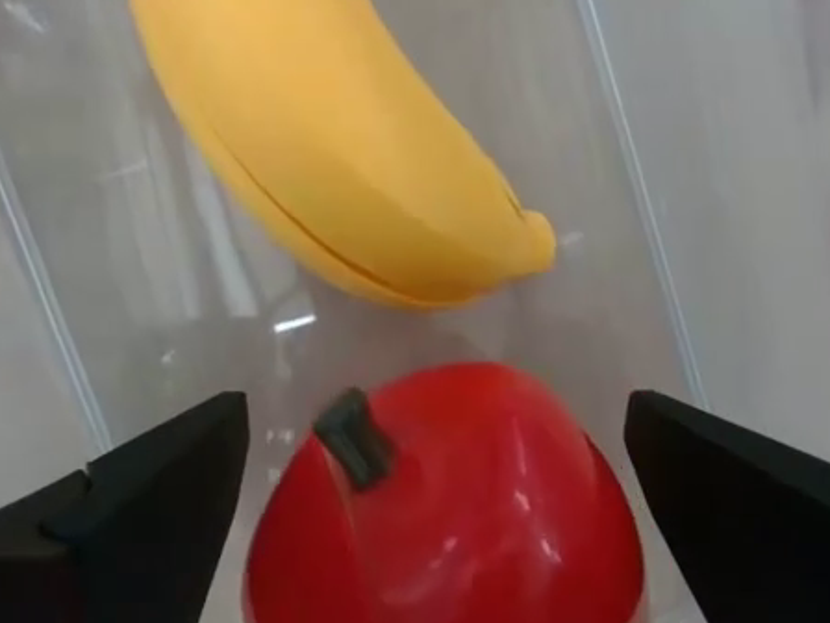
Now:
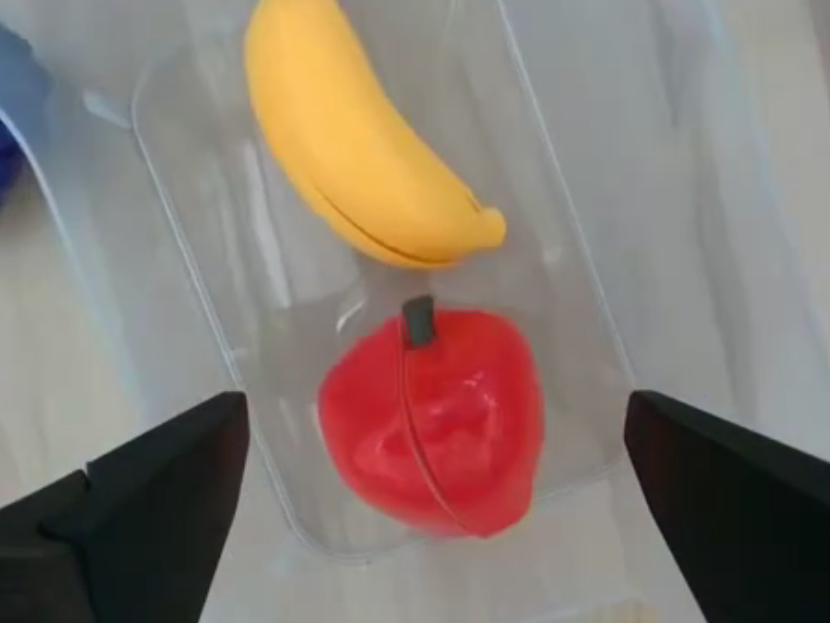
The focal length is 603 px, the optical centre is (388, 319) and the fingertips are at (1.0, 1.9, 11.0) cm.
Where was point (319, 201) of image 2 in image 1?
[245, 185]
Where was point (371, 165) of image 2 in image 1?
[351, 125]
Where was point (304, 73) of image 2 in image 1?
out of view
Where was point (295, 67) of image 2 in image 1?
out of view
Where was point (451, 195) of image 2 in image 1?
[478, 191]
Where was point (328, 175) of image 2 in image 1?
[261, 146]
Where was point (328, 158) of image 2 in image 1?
[266, 112]
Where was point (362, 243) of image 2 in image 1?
[317, 257]
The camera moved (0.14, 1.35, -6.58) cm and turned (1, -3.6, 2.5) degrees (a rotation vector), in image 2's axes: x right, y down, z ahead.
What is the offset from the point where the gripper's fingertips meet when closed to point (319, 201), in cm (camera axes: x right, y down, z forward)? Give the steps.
Match in image 1: (245, 185)
Lens distortion: small
Corrected for the turn = (245, 185) rotated by (-1, 3.6, -2.5) degrees = (280, 203)
Parallax in x = 280 - 319 = -39 px
Pixels from centre = 280 - 388 = -108 px
Depth = (focal length · move right - pixels from centre · move ahead) / parallax = (603 · 0.14 - (-108) · (-6.58)) / (-39) = (84.42 - 710.64) / (-39) = -626.22 / (-39) = 16.1 cm
Right of the camera = (x - centre x) · depth / focal length = (319 - 388) · 16.1 / 603 = -1.8 cm
Down from the camera = (y - centre y) · depth / focal length = (201 - 319) · 16.1 / 603 = -3.2 cm
From the fingertips = (right, down, depth) - fingertips = (-1.8, -3.2, 16.1) - (1.0, 1.9, 11.0) = (-2.8, -5.1, 5.1) cm
Between the fingers? no
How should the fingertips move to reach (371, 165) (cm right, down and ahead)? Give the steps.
Match in image 1: (351, 125)
Lens distortion: small
Corrected for the turn = (351, 125) rotated by (-1, 3.6, -2.5) degrees = (381, 138)
Parallax in y = 138 - 165 = -27 px
Pixels from centre = 138 - 319 = -181 px
Depth = (focal length · move down - pixels from centre · move ahead) / parallax = (603 · 1.35 - (-181) · (-6.58)) / (-27) = (814.05 - 1190.98) / (-27) = -376.93 / (-27) = 14.0 cm
Right of the camera = (x - centre x) · depth / focal length = (371 - 388) · 14.0 / 603 = -0.4 cm
Down from the camera = (y - centre y) · depth / focal length = (165 - 319) · 14.0 / 603 = -3.6 cm
From the fingertips = (right, down, depth) - fingertips = (-0.4, -3.6, 14.0) - (1.0, 1.9, 11.0) = (-1.4, -5.5, 3.0) cm
Between the fingers? no
